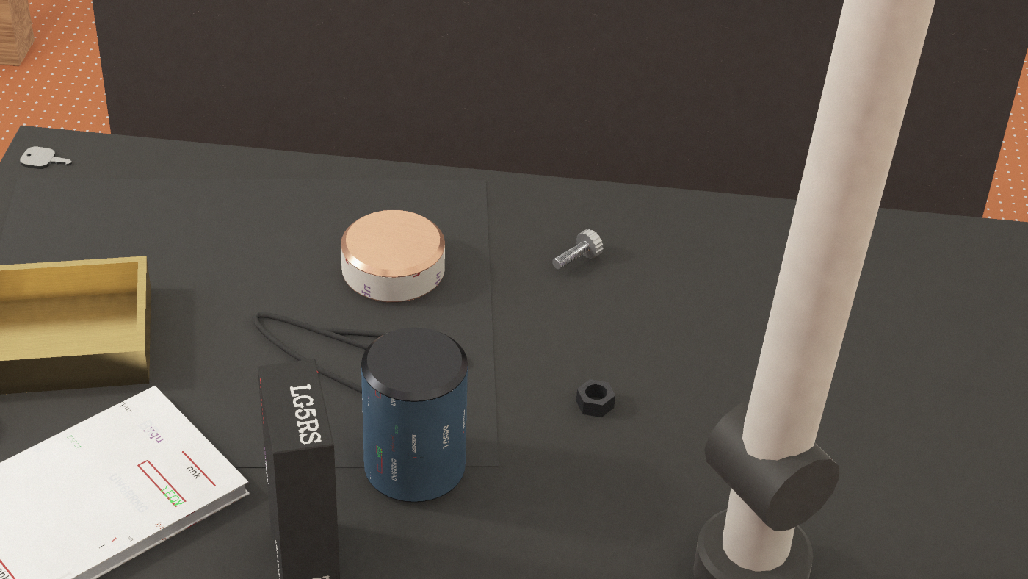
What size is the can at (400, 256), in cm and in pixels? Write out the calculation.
True size ≈ 8.3 cm
Edges: (341, 256), (444, 256)
Size in pixels = 444 - 341 = 103 px
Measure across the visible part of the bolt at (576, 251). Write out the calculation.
True size ≈ 4.6 cm
Edges: (554, 265), (599, 238)
Size in pixels = √((599 - 554)² + (265 - 238)²) = 52 px
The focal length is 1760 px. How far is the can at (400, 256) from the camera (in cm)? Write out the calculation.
Distance = focal length × true size / size in pixels = 1760 × 8.3 / 103 = 141.8 cm
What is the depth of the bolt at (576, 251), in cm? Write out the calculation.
Distance = focal length × true size / size in pixels = 1760 × 4.6 / 52 = 155.7 cm
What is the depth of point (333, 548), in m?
1.153
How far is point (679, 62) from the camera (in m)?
1.773
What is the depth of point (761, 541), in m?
1.167
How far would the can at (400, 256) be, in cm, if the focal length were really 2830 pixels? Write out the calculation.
Distance = focal length × true size / size in pixels = 2830 × 8.3 / 103 = 228.0 cm
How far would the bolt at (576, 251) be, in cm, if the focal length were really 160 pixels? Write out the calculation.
Distance = focal length × true size / size in pixels = 160 × 4.6 / 52 = 14.2 cm
